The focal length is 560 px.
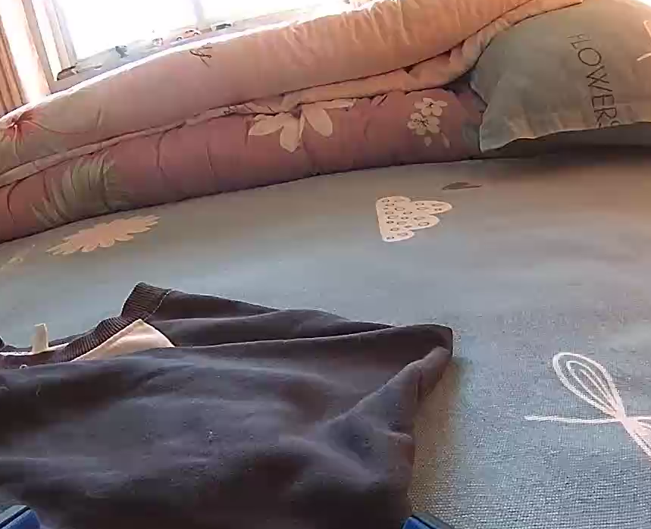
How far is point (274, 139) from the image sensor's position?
76.6 cm

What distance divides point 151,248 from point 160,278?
0.374 ft

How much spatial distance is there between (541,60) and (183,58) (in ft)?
1.59

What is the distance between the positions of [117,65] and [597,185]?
2.32m

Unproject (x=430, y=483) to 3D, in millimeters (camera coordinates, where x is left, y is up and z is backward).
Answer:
(-40, -76, -191)

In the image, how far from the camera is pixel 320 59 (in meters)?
0.75

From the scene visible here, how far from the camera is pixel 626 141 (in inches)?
23.12

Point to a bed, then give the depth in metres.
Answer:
(583, 257), 0.364 metres

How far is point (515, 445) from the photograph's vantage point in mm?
203

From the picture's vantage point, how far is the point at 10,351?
381 mm

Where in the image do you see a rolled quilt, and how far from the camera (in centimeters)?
(242, 106), 79.6 centimeters

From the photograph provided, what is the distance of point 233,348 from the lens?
0.940 ft

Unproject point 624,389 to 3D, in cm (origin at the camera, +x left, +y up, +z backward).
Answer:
(-13.6, -4.8, -22.4)

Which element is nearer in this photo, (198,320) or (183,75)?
(198,320)

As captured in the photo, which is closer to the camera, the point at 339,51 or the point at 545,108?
the point at 545,108

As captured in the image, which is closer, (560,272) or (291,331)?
(291,331)

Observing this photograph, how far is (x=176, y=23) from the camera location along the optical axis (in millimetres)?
2340

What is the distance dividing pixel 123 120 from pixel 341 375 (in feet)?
2.21

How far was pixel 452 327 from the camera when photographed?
0.30m

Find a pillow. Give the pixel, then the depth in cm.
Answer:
(622,74), 56.0 cm

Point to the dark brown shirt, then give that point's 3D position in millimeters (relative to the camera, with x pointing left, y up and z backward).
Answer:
(167,424), at (65, -65, -220)
